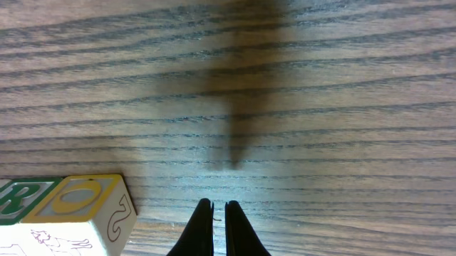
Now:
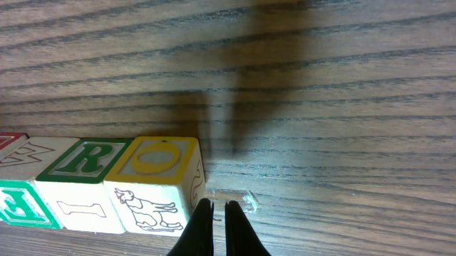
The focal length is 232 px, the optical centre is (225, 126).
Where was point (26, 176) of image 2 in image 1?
out of view
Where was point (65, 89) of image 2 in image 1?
[28, 131]
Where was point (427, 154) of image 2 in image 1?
[353, 190]
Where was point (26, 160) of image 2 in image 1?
out of view
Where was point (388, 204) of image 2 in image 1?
[329, 233]
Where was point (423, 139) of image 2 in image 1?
[349, 177]
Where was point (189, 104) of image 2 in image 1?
[148, 146]
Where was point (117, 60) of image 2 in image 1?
[81, 108]
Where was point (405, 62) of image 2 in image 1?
[326, 118]
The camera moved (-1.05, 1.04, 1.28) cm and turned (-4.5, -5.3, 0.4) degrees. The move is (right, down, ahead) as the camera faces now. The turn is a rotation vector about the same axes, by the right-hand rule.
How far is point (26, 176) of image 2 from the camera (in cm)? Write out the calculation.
In image 1: out of view, so can't triangulate
Estimated depth ~ 9.1 cm
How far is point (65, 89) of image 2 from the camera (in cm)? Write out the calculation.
In image 1: (28, 131)
Lens distortion: small
Corrected for the turn = (28, 131) rotated by (4.5, 5.3, -0.4) degrees = (62, 114)
Parallax in y = 114 - 89 = 25 px
Pixels from centre = 114 - 126 = -12 px
Depth = (focal length * move down - pixels from centre * move ahead) / parallax = (232 * 1.04 - (-12) * 1.28) / 25 = (241.28 - (-15.36)) / 25 = 256.64 / 25 = 10.3 cm
